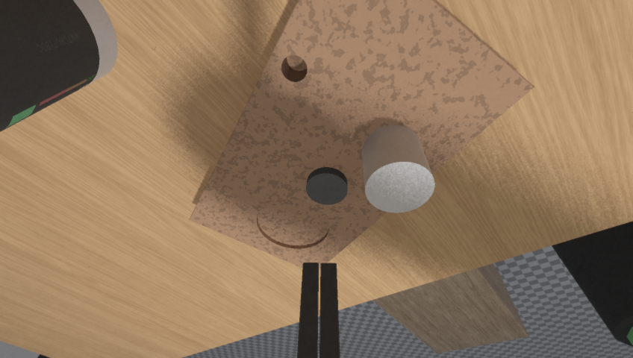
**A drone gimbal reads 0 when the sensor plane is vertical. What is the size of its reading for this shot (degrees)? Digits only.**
51

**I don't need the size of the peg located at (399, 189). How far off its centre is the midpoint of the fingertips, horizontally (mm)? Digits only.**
42

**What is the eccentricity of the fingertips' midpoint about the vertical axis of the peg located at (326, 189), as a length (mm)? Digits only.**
4

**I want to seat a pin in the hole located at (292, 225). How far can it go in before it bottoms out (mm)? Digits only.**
3

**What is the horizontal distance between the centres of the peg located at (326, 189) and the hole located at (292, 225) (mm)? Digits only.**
49

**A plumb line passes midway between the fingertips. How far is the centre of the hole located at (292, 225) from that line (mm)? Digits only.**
52

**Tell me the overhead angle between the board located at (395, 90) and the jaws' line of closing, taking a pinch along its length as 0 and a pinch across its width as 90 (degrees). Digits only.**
58

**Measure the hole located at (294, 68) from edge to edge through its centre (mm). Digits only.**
13

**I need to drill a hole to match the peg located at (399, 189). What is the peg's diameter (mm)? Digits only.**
32

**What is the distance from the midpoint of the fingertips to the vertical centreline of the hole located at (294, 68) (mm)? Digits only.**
69

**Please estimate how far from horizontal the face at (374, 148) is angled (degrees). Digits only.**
90

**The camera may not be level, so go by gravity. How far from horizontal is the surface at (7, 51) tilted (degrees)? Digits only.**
90

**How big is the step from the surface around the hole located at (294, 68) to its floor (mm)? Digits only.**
16

